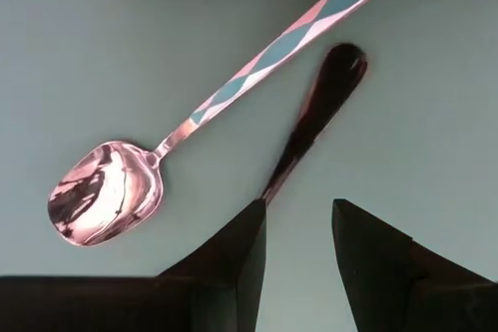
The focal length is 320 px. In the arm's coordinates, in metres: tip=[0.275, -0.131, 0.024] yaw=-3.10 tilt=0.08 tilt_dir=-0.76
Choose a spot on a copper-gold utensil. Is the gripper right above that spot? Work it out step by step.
Copper-gold utensil: at (107, 195)
Going straight down, the gripper lands at: (295, 170)
Gap right in the picture: about -0.084 m
Gap up in the picture: about -0.009 m
Picture right, in the arm's axes = (cos(yaw), sin(yaw)) = (cos(-3.10), sin(-3.10)) = (-0.999, -0.042)
Picture up, in the arm's axes = (-sin(yaw), cos(yaw)) = (0.042, -0.999)
Move = gap right * picture right + gap up * picture up = -0.084 * (-0.999, -0.042) + (-0.009) * (0.042, -0.999) = (0.084, 0.013) m
Goal = tip + move = (0.275, -0.131) + (0.084, 0.013) = (0.359, -0.118) m
Distance to move = sqrt(0.084^2 + 0.013^2) = 0.085 m
Lined up (within 0.02 m)? 0.085 >= 0.02, so no
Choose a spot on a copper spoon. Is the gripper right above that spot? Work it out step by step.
Copper spoon: at (343, 68)
Going straight down, the gripper lands at: (295, 170)
Gap right in the picture: about 0.019 m
Gap up in the picture: about 0.045 m
Picture right, in the arm's axes = (cos(yaw), sin(yaw)) = (cos(-3.10), sin(-3.10)) = (-0.999, -0.042)
Picture up, in the arm's axes = (-sin(yaw), cos(yaw)) = (0.042, -0.999)
Move = gap right * picture right + gap up * picture up = 0.019 * (-0.999, -0.042) + 0.045 * (0.042, -0.999) = (-0.017, -0.046) m
Goal = tip + move = (0.275, -0.131) + (-0.017, -0.046) = (0.258, -0.177) m
Distance to move = sqrt((-0.017)^2 + (-0.046)^2) = 0.049 m
Lined up (within 0.02 m)? 0.049 >= 0.02, so no
